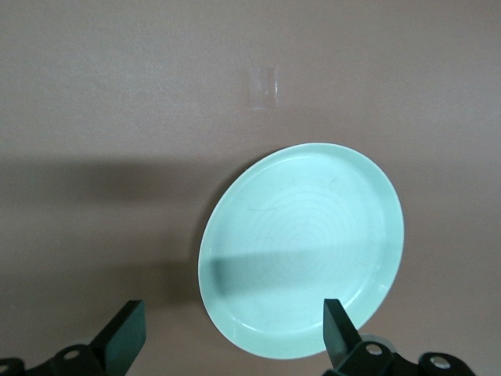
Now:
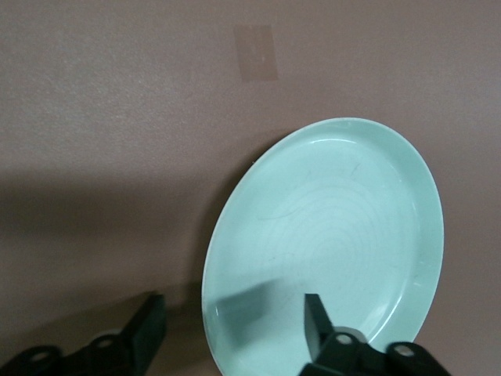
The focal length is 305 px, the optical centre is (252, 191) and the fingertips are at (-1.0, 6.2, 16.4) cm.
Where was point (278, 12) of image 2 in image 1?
[283, 58]
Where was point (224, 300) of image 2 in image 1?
[216, 261]
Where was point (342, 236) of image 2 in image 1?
[316, 231]
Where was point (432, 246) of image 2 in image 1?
[393, 252]
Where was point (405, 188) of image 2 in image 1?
[375, 201]
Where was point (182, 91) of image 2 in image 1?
[204, 113]
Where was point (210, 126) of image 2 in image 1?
[221, 139]
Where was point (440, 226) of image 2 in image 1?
[400, 239]
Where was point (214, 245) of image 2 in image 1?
[212, 223]
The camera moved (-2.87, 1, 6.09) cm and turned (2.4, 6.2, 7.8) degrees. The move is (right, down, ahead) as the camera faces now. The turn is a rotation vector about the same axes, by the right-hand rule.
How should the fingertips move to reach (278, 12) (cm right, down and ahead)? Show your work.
Match in image 1: (283, 58)
Lens distortion: small
With the camera's turn undone = (283, 58) rotated by (-2.4, -6.2, -7.8) degrees = (233, 72)
Disparity in y = 72 - 12 = 60 px
Pixels from centre = 72 - 191 = -119 px
Depth = (focal length * move down - pixels from centre * move ahead) / disparity = (305 * 1 - (-119) * 6.09) / 60 = (305 - (-724.71)) / 60 = 1029.71 / 60 = 17.2 cm
Right of the camera = (x - centre x) * depth / focal length = (278 - 252) * 17.2 / 305 = 1.5 cm
Down from the camera = (y - centre y) * depth / focal length = (12 - 191) * 17.2 / 305 = -10.1 cm
Offset = (right, down, depth) - fingertips = (1.5, -10.1, 17.2) - (-1.0, 6.2, 16.4) = (2.5, -16.3, 0.8) cm
Between the fingers? no
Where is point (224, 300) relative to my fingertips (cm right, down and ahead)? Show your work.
Match in image 1: (216, 261)
Lens distortion: small
With the camera's turn undone = (216, 261) rotated by (-2.4, -6.2, -7.8) degrees = (193, 283)
Disparity in x = 193 - 224 = -31 px
Pixels from centre = 193 - 252 = -59 px
Depth = (focal length * move right - pixels from centre * move ahead) / disparity = (305 * (-2.87) - (-59) * 6.09) / (-31) = (-875.35 - (-359.31)) / (-31) = -516.04 / (-31) = 16.6 cm
Right of the camera = (x - centre x) * depth / focal length = (224 - 252) * 16.6 / 305 = -1.5 cm
Down from the camera = (y - centre y) * depth / focal length = (300 - 191) * 16.6 / 305 = 5.9 cm
Offset = (right, down, depth) - fingertips = (-1.5, 5.9, 16.6) - (-1.0, 6.2, 16.4) = (-0.5, -0.3, 0.2) cm
Between the fingers? yes
